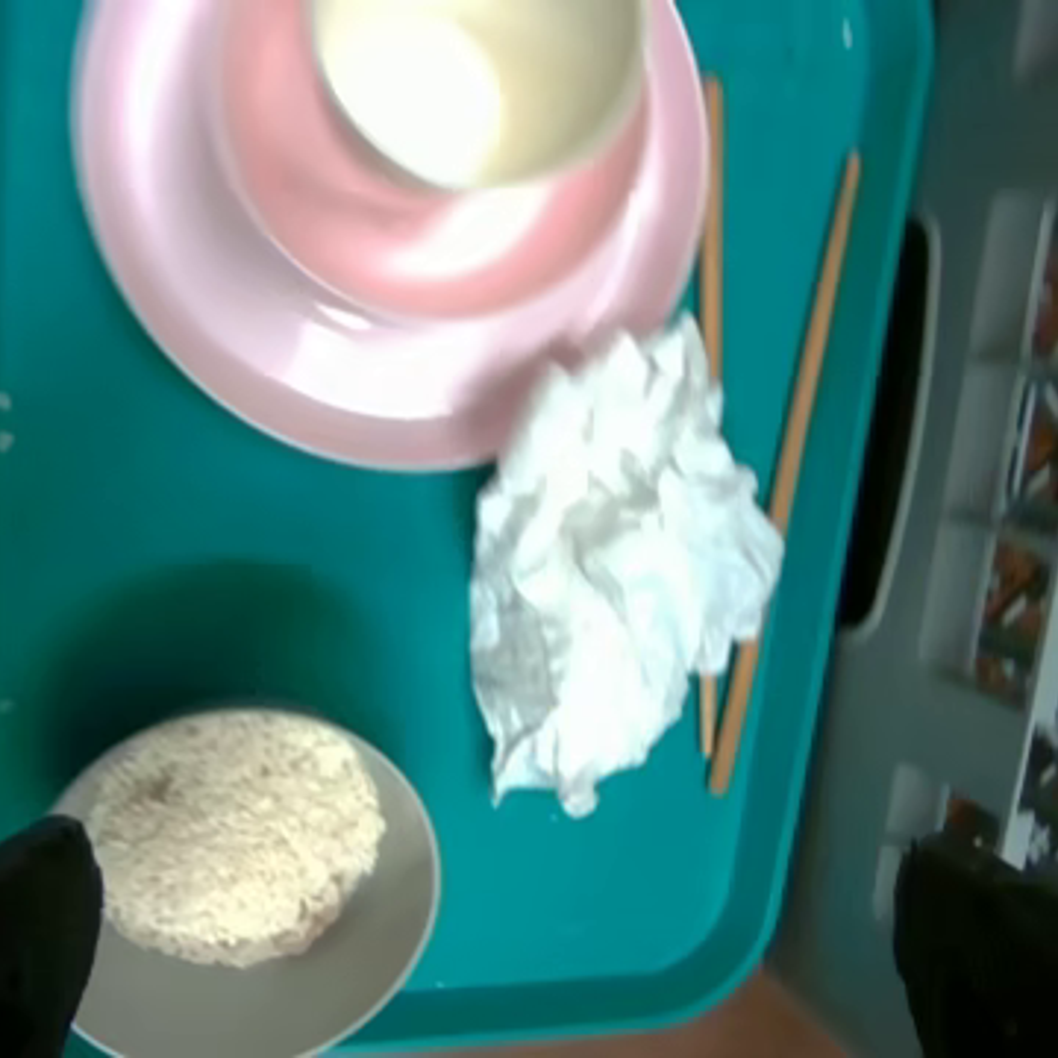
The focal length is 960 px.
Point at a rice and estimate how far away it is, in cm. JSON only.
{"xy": [236, 821], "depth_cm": 31.0}
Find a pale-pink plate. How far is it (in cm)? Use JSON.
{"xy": [386, 395], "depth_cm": 30.2}
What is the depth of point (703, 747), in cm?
36.5
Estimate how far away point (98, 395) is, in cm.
28.8
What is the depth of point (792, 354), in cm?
34.6
